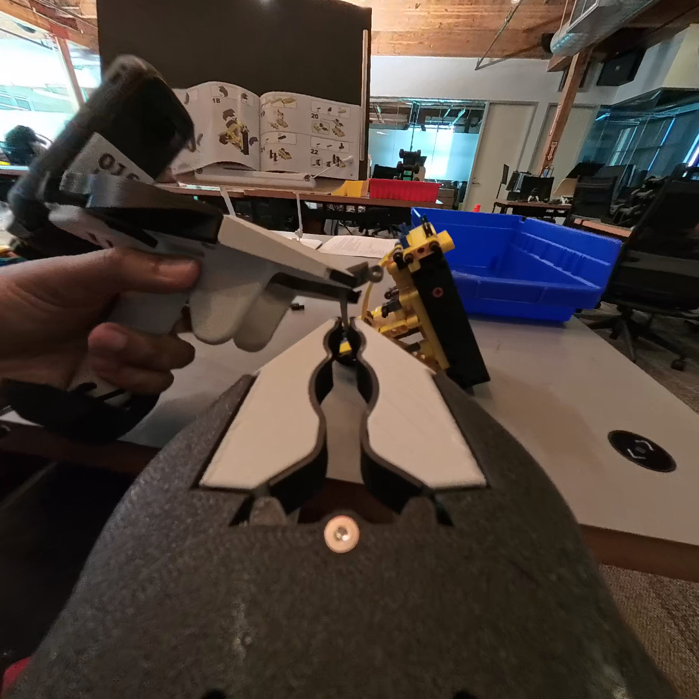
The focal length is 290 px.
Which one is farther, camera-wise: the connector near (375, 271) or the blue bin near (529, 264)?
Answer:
Between the connector near (375, 271) and the blue bin near (529, 264), the more distant from the lens is the blue bin.
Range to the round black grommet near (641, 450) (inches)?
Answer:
Relative to the camera, the round black grommet near (641, 450) sits at a depth of 7.8 inches.
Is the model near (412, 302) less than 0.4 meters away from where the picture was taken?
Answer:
Yes.
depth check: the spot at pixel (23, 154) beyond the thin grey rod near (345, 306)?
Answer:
Yes.
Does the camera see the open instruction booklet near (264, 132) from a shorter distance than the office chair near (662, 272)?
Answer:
Yes.
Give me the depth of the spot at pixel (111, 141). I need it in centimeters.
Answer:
Looking through the camera, the spot at pixel (111, 141) is about 16.3 centimeters away.
